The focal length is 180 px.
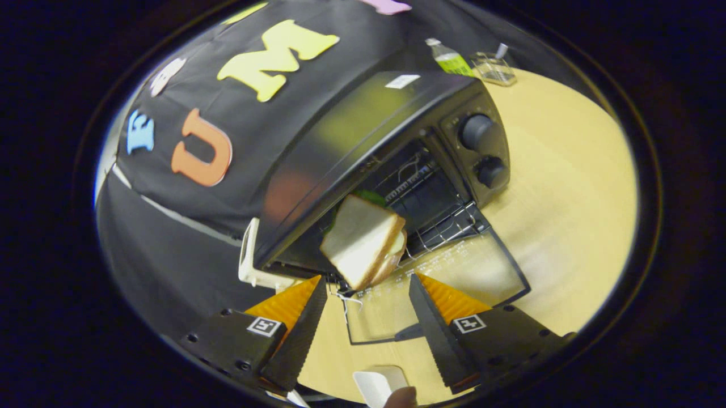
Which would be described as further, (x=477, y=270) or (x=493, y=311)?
(x=477, y=270)

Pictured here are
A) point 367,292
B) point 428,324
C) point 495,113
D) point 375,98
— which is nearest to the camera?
point 428,324

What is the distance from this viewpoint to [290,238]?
0.15 metres

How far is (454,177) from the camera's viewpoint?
158 millimetres

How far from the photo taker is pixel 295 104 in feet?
1.46

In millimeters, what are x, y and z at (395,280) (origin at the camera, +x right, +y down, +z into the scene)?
(42, 131, 260)

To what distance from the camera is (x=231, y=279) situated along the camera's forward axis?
0.60 metres

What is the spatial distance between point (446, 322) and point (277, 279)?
0.46m

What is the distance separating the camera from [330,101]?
1.506 ft

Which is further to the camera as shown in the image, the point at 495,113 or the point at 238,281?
the point at 238,281

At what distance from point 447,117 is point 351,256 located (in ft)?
0.60

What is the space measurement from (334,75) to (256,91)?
0.26 m

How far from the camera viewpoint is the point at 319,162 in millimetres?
163

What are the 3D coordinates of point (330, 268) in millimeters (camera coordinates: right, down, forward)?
(-62, 119, 283)

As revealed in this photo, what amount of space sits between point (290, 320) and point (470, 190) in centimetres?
20.6

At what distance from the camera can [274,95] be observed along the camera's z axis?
1.327 ft

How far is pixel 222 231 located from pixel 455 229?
985 millimetres

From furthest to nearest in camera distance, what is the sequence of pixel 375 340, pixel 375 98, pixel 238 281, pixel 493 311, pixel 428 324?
1. pixel 238 281
2. pixel 375 340
3. pixel 375 98
4. pixel 428 324
5. pixel 493 311

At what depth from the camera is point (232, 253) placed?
0.70 meters

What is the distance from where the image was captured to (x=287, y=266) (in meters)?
0.23

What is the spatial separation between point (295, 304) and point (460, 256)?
0.678 feet

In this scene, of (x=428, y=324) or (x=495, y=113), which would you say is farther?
(x=495, y=113)

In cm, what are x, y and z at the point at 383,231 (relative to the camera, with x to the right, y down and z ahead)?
(1.6, 2.9, 18.6)
